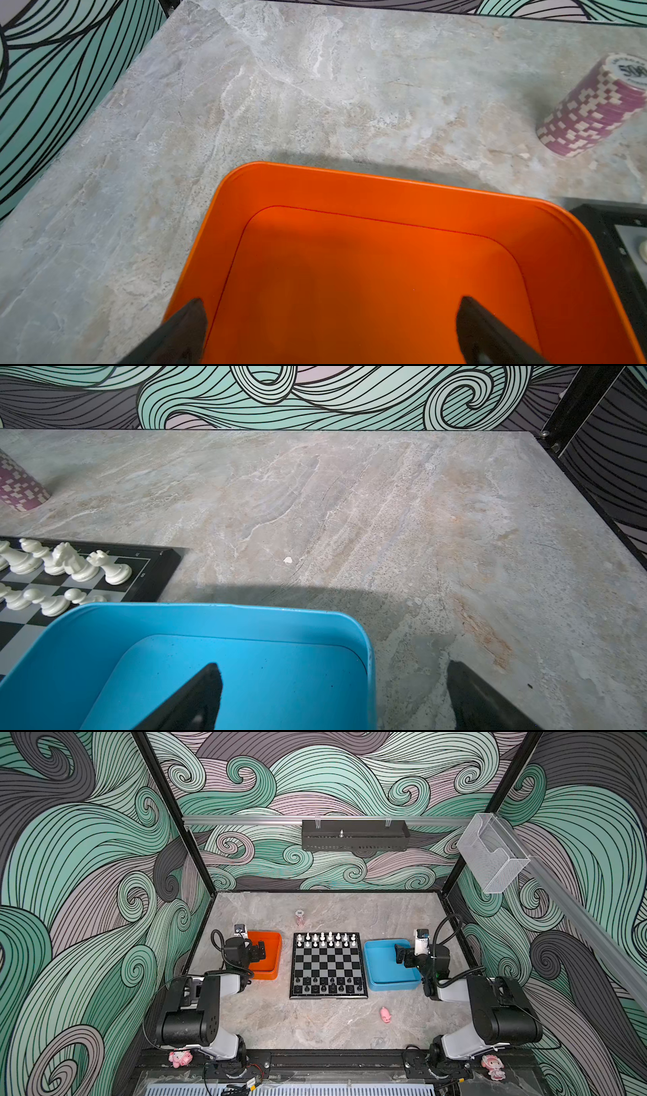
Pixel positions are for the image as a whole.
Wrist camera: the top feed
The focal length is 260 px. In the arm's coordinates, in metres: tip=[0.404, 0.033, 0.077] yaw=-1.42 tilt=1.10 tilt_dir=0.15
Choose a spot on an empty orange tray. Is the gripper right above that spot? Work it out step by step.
Empty orange tray: pixel (365, 190)
Where the gripper would land: (329, 329)
Offset right in the image ≈ 0.022 m
Offset up in the image ≈ 0.060 m
Image right, in the arm's axes = (cos(yaw), sin(yaw)) = (cos(-1.42), sin(-1.42)) = (0.150, -0.989)
Image up, in the arm's axes = (-sin(yaw), cos(yaw)) = (0.989, 0.150)
Move = offset right × image right + offset up × image up = 0.022 × (0.150, -0.989) + 0.060 × (0.989, 0.150) = (0.063, -0.013) m
Target = tip + move = (0.404, 0.033) + (0.063, -0.013) = (0.467, 0.020) m
Length of the move = √(0.063² + (-0.013)²) = 0.064 m
Lined up (within 0.02 m)? 0.064 ≥ 0.02, so no
